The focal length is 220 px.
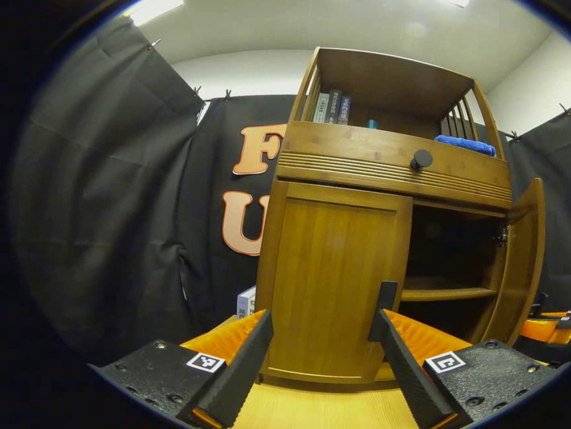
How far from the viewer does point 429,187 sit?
1.132 ft

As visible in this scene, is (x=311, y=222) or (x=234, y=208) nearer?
(x=311, y=222)

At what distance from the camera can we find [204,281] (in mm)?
1033

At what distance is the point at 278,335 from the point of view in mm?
381

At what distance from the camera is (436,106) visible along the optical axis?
609 millimetres

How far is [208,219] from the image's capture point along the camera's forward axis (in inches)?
41.26

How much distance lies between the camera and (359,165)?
38.5cm

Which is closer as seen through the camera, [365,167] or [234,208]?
[365,167]

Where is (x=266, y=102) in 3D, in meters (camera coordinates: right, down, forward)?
(-0.135, -0.708, 1.052)

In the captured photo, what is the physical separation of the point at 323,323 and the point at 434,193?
1.211 ft

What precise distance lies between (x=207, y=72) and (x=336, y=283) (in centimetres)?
255.5

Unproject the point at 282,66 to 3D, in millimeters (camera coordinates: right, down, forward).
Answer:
(-116, -1541, 1537)

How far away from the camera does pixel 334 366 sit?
13.84 inches

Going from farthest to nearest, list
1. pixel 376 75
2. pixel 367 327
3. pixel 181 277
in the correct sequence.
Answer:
pixel 181 277 → pixel 376 75 → pixel 367 327

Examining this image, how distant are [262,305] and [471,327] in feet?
1.778

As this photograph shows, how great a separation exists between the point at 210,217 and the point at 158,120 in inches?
24.41

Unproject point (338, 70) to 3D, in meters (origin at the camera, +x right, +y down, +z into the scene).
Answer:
(0.165, -0.611, 0.609)

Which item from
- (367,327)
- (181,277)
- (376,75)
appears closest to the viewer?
(367,327)

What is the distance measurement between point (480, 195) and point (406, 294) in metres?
0.293

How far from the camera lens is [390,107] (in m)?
0.729

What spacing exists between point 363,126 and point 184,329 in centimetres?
140.9

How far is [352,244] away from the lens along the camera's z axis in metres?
0.369

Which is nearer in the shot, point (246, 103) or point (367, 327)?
point (367, 327)
